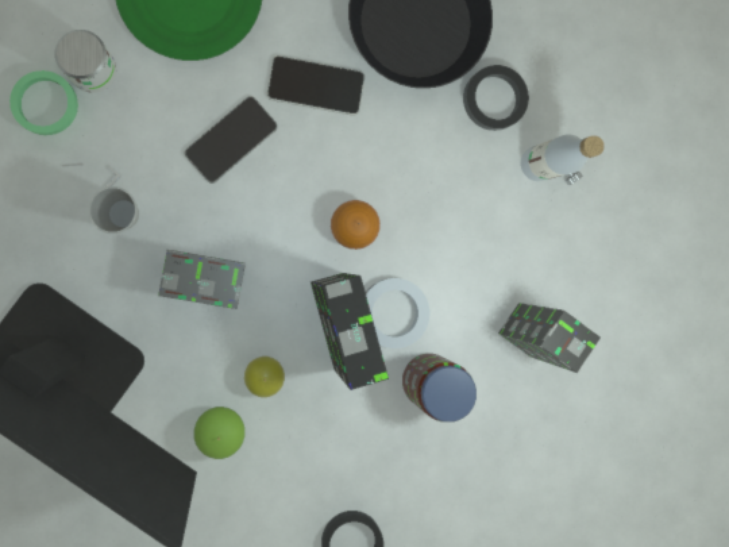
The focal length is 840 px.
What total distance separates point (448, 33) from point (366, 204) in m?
0.332

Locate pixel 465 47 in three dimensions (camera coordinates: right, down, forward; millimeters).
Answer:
(169, -379, 1399)

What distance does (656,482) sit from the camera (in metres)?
1.465

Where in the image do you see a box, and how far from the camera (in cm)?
(201, 278), 126.7 cm

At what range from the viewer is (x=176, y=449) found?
4.420 feet

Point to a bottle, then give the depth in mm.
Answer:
[559,157], 1267 mm

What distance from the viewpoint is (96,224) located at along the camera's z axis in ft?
3.980

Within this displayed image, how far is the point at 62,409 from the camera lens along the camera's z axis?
42.76 inches

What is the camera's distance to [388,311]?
139.2 centimetres

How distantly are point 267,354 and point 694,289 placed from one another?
2.425ft

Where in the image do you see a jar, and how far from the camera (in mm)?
[439,388], 1255 mm

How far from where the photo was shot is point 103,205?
127.4 cm

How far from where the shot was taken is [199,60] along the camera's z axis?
4.344 feet

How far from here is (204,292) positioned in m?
1.268

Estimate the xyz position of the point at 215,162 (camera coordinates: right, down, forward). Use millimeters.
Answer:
(-240, -178, 1339)
